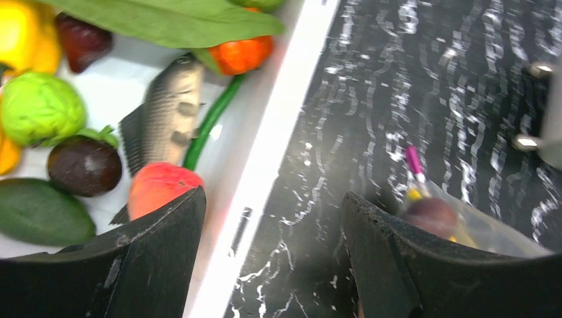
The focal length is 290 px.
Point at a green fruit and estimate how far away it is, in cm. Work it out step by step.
Position in the image: (44, 109)
Endpoints: (43, 73), (43, 145)
Apparent size = 145 − 73 = 72 px
True size ≈ 6.6 cm
Distance = focal length × true size ÷ apparent size = 290 × 6.6 ÷ 72 = 26.6 cm
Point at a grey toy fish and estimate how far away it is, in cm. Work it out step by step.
Position in the image: (158, 130)
Endpoints: (129, 169), (204, 70)
Apparent size = √((204 − 129)² + (169 − 70)²) = 124 px
True size ≈ 13.6 cm
Distance = focal length × true size ÷ apparent size = 290 × 13.6 ÷ 124 = 31.8 cm
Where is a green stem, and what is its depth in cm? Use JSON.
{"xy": [225, 99], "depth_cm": 33.4}
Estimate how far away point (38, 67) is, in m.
0.264
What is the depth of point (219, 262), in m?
0.203
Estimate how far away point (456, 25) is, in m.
0.441
